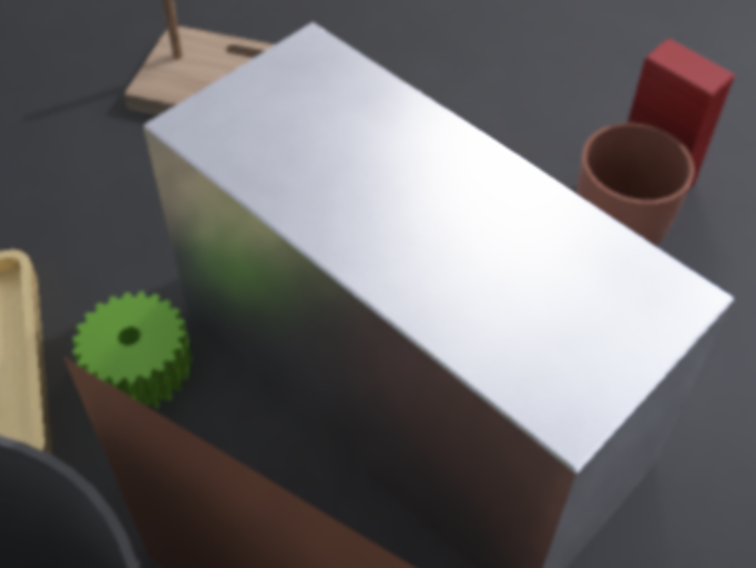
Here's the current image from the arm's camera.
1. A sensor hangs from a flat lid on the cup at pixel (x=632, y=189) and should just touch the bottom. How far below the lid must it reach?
4 centimeters
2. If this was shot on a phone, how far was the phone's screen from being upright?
53°
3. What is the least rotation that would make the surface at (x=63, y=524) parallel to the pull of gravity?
1°
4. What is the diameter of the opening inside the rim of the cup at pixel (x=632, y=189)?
4 centimeters
